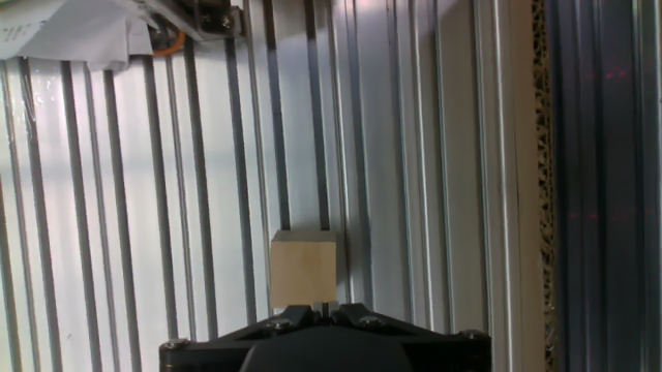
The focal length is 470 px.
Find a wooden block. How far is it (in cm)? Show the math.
Location: (302, 248)
Edges: (271, 269), (335, 269)
Size in pixels = 335 − 271 = 64 px
True size ≈ 5.7 cm
Distance from the camera = focal length × true size ÷ size in pixels = 470 × 5.7 ÷ 64 = 41.9 cm
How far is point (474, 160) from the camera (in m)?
0.47
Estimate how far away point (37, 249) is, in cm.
46.7
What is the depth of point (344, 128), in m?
0.47
